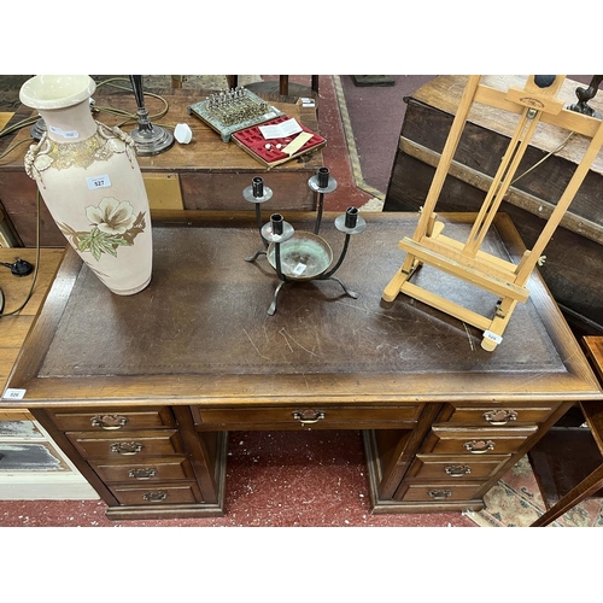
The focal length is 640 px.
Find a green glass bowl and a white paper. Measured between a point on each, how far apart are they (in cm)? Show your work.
Green glass bowl: pixel (303, 256), depth ≈ 155.7 cm
White paper: pixel (280, 129), depth ≈ 204.2 cm
Offset in the image plane ≈ 44.4 cm
Depth offset = 204.2 - 155.7 = 48.5 cm
Distance = sqrt(offset in the image plane^2 + depth offset^2) = sqrt(44.4^2 + 48.5^2) = 65.8 cm
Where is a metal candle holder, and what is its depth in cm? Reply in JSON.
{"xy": [302, 243], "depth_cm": 157.8}
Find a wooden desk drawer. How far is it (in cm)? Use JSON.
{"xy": [305, 416], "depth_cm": 144.8}
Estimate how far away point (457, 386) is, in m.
1.363
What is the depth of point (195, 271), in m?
1.552
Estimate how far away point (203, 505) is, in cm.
180.2
